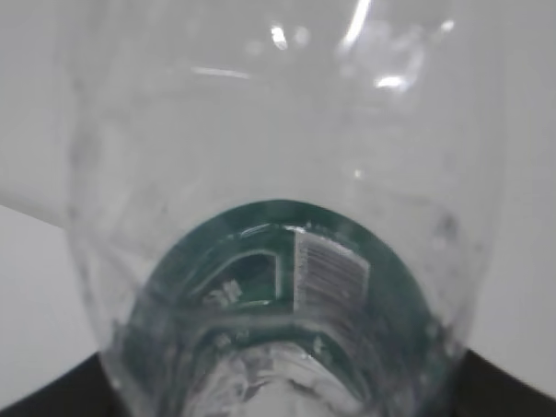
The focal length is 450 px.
For this photo, is the spot at pixel (487, 333) or the spot at pixel (547, 161) closer to the camera?
The spot at pixel (547, 161)
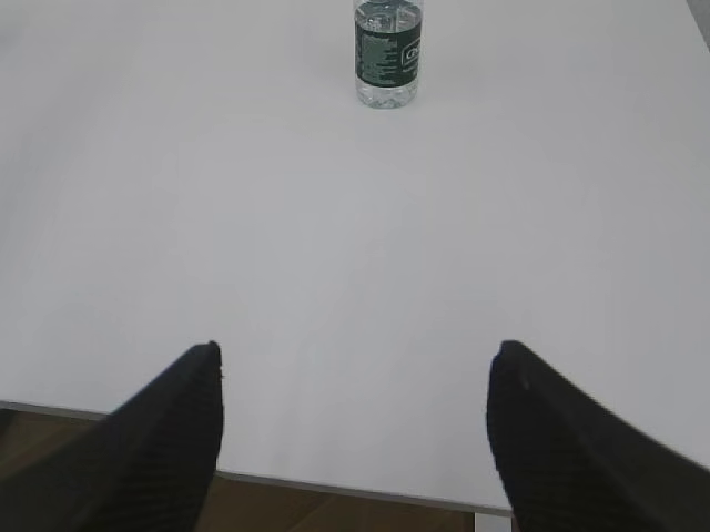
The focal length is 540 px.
For this photo, is the spot at pixel (276, 237) or the spot at pixel (190, 90) closer to the camera?
The spot at pixel (276, 237)
